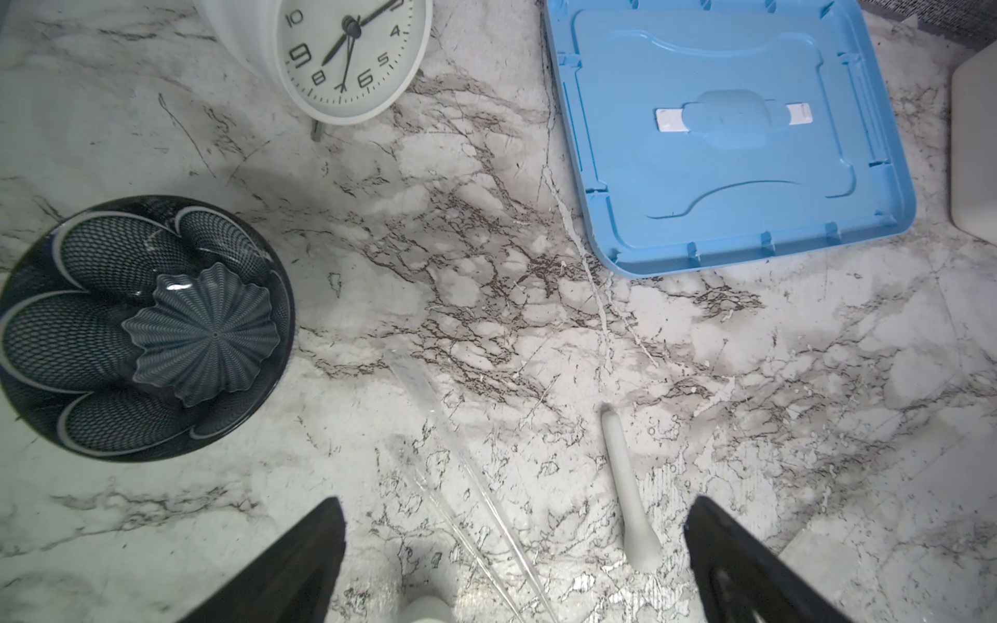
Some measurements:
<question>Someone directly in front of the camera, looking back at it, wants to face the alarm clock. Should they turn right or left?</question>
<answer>Right</answer>
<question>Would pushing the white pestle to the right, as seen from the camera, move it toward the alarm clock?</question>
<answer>No</answer>
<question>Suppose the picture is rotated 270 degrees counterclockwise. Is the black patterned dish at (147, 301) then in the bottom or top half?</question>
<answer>Top</answer>
